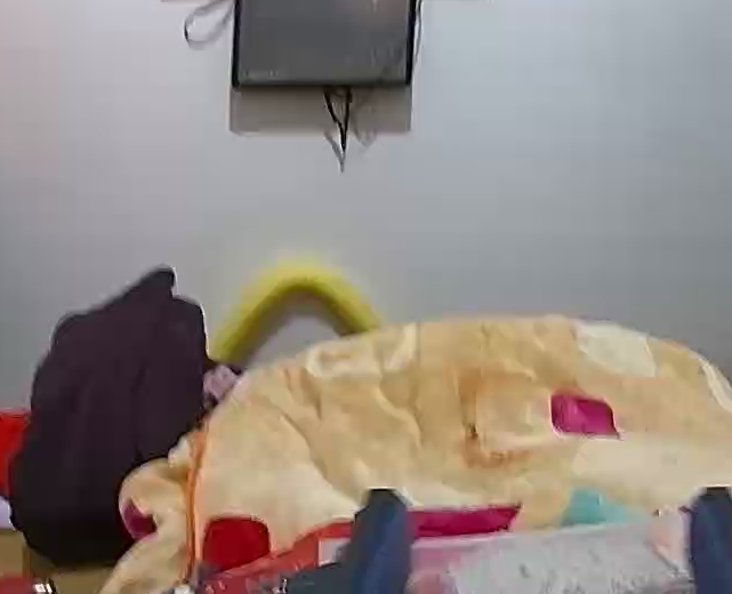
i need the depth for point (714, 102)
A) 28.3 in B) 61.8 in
B
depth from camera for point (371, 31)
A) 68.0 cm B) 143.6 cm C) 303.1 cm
B
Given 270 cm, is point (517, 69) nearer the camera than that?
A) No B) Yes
B
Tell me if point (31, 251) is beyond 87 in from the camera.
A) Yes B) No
B
